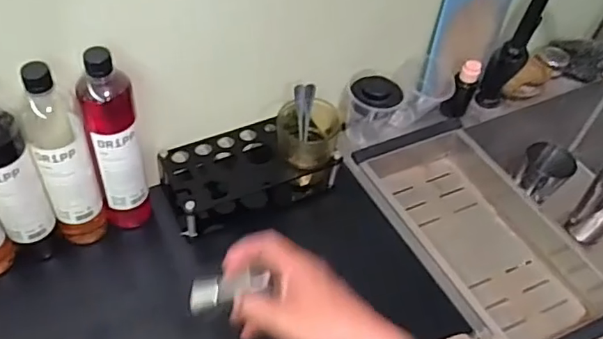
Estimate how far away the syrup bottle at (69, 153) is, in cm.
66.6
